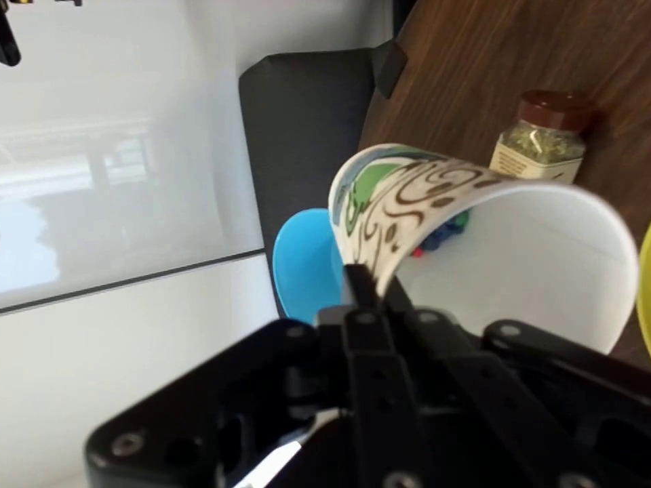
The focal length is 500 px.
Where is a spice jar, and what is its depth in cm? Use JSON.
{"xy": [542, 146], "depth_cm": 32.3}
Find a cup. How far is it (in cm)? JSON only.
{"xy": [536, 268], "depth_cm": 19.7}
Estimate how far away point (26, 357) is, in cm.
162.7
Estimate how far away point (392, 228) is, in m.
0.16
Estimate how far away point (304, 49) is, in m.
1.80
